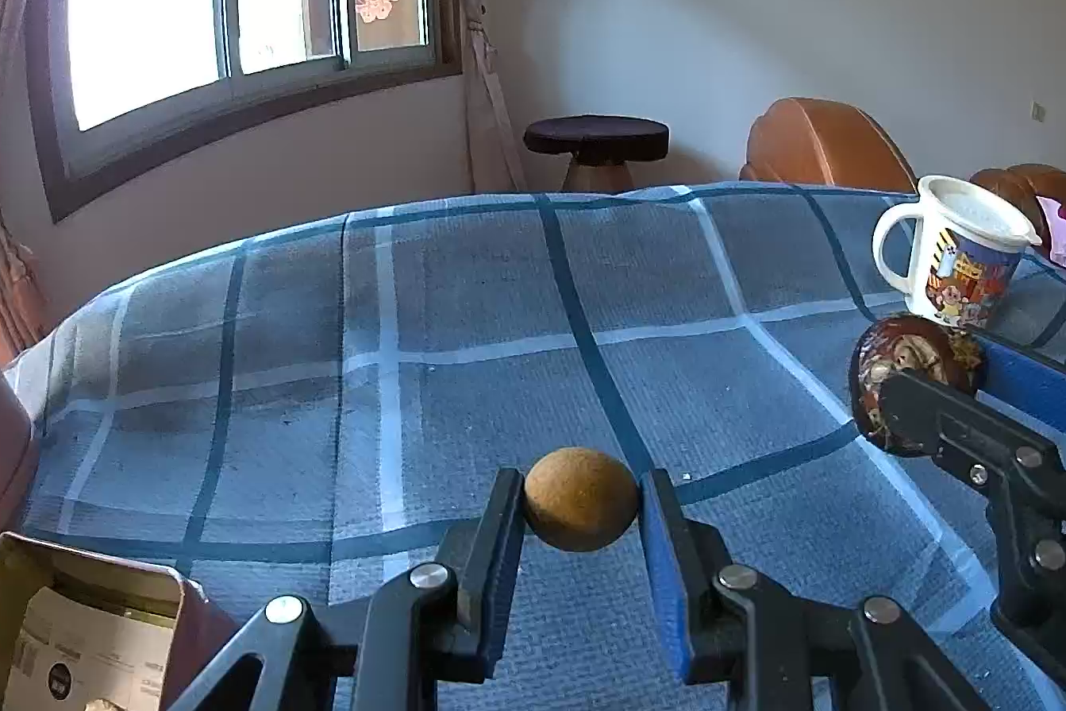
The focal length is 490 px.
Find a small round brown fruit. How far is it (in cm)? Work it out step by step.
Pixel: (579, 496)
Endpoints: (525, 499), (638, 499)
Span in the image = 638 - 525 = 113 px
Physical span ≈ 2.6 cm
Distance from the camera = focal length × physical span / span in the image = 490 × 2.6 / 113 = 11.3 cm
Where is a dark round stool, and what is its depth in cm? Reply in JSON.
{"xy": [601, 144], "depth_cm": 183.4}
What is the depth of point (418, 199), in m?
1.895
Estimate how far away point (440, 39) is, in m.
1.810
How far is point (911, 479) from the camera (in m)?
0.172
